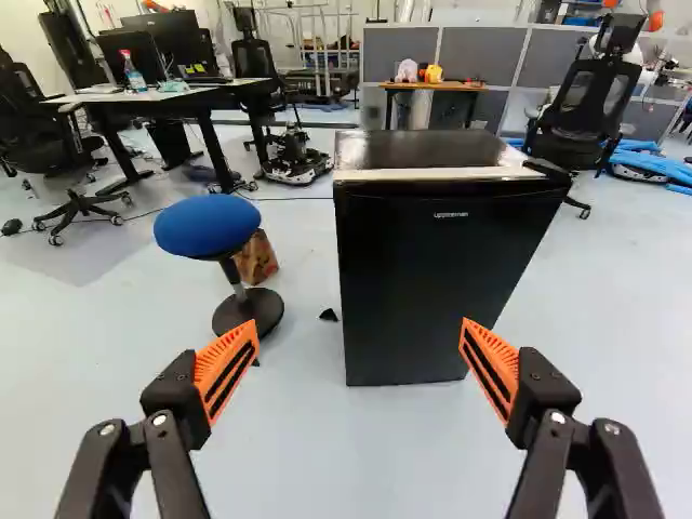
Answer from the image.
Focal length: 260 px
How do point (453, 146) and point (68, 318) compare, which is closer to the camera?
Closer: point (453, 146)
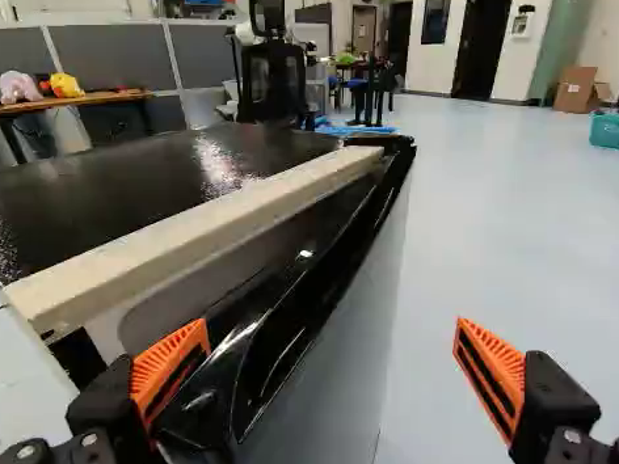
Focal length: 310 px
How do point (422, 338) and point (552, 39) compare, which is closer to the camera?
Closer: point (422, 338)
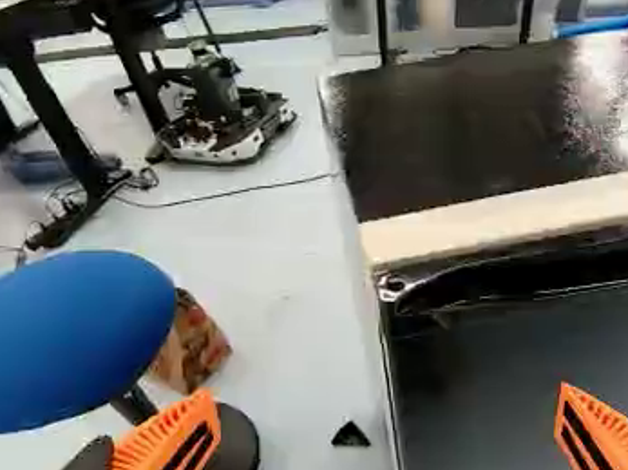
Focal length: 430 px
How do point (275, 132) and point (402, 183) compare, which is closer to the camera?
Closer: point (402, 183)
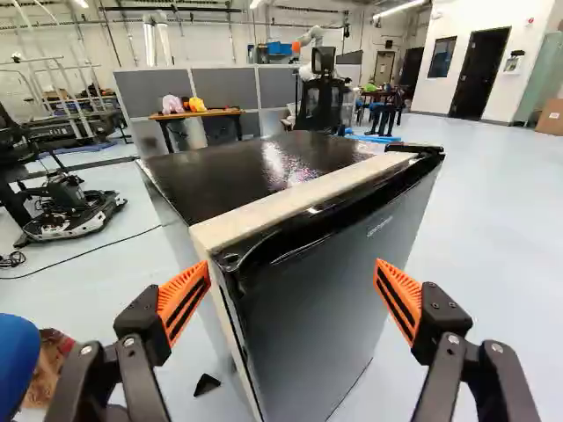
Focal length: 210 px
How do point (318, 64) and point (425, 27) compare, which is closer to the camera?
Closer: point (318, 64)
